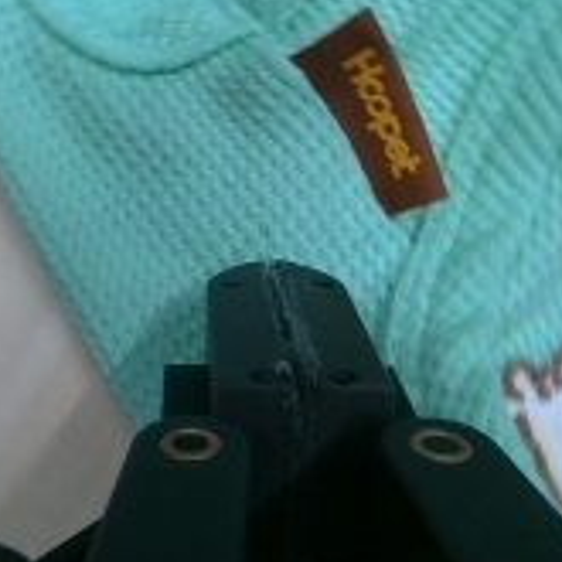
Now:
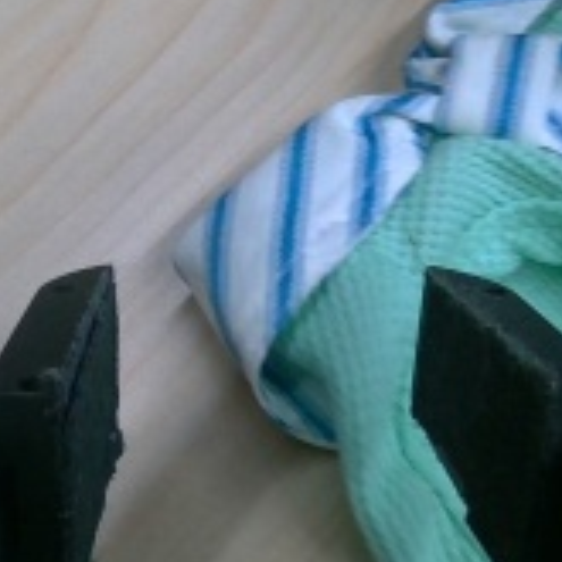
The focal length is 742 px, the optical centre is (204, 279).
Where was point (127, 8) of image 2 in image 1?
out of view
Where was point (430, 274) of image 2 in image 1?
on the gripper
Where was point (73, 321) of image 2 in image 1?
on the gripper
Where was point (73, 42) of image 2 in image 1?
out of view
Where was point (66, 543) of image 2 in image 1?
on the gripper
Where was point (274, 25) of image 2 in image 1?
out of view
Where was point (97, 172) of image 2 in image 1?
out of view
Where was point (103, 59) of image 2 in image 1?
out of view
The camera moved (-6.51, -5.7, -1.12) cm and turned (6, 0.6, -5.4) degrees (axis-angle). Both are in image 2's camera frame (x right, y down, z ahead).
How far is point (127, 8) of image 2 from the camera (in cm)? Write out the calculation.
Match in image 1: out of view, so can't triangulate
Estimated depth ≈ 18.5 cm
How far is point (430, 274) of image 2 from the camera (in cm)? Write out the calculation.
Match in image 1: it moves with the camera, so can't triangulate
Estimated depth ≈ 10.0 cm
